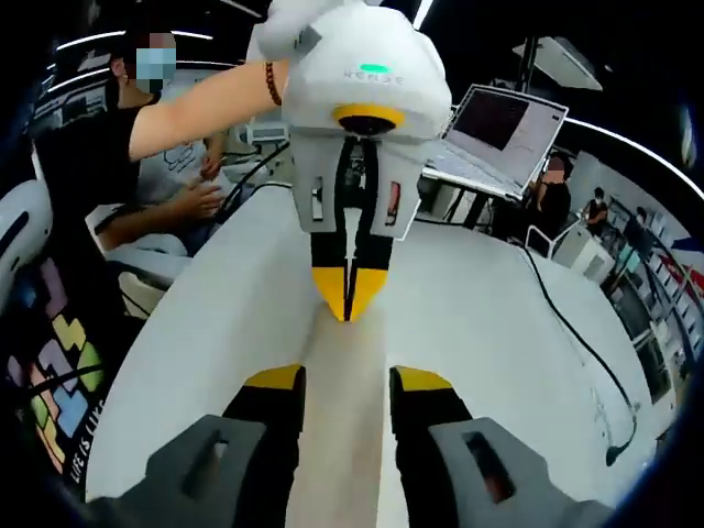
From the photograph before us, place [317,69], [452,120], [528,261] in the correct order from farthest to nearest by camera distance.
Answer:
1. [452,120]
2. [528,261]
3. [317,69]

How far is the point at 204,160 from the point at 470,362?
75.0 cm

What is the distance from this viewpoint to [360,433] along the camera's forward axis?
0.437ft

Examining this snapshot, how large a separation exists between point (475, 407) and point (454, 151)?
59.0 centimetres

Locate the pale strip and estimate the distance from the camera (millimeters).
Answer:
[341,396], 155 millimeters

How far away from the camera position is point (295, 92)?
0.213 ft

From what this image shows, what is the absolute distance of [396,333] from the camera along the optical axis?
0.213m

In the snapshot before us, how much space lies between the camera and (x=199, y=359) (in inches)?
5.79

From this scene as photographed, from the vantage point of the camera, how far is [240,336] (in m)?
0.175

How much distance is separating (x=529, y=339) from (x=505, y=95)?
0.567 meters

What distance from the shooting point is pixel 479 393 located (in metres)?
0.170

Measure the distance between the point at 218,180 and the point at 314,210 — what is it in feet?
2.234

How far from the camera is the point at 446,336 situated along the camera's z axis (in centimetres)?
22.1

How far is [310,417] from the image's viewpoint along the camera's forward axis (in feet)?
0.449

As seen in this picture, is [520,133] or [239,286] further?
[520,133]

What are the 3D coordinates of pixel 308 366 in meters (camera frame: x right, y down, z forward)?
(-0.032, 0.082, 0.169)

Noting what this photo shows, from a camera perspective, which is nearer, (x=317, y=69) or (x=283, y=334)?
(x=317, y=69)

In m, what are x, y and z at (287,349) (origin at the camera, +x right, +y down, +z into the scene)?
(-0.051, 0.071, 0.178)
